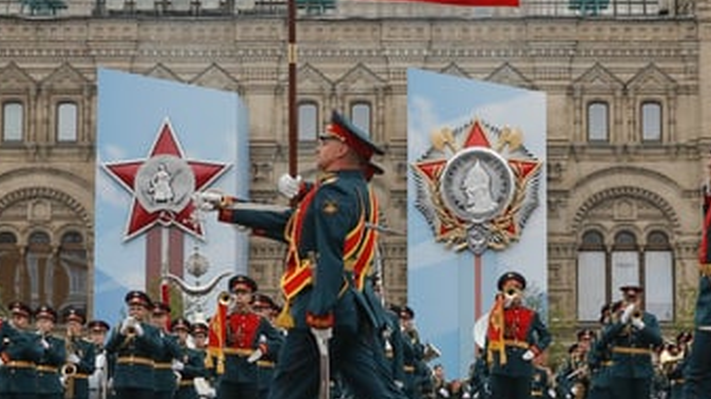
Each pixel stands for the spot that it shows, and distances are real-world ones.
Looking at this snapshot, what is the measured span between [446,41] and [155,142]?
24.6 ft

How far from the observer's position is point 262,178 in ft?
147

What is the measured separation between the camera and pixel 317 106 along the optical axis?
1775 inches

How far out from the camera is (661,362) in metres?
23.8

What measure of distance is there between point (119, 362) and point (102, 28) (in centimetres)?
2603

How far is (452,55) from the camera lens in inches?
1759

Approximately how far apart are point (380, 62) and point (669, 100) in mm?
6950

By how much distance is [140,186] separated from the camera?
4261cm

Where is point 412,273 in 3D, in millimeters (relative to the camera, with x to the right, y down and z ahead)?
(1276, 1653, 41763)

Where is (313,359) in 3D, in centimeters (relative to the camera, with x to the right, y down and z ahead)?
(-24, 91, 1058)

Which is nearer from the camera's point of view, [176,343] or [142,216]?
[176,343]

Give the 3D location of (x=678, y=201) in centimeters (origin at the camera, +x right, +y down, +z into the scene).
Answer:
(763, 5, 4395)

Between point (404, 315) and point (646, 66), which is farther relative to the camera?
point (646, 66)

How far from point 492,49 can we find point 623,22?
318 centimetres

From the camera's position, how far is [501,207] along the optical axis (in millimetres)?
41967

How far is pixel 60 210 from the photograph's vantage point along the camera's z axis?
147 ft

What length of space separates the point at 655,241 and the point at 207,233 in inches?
417

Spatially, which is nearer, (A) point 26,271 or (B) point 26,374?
(B) point 26,374

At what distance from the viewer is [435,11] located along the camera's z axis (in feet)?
152

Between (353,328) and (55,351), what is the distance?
1074 cm

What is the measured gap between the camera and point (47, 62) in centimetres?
4530
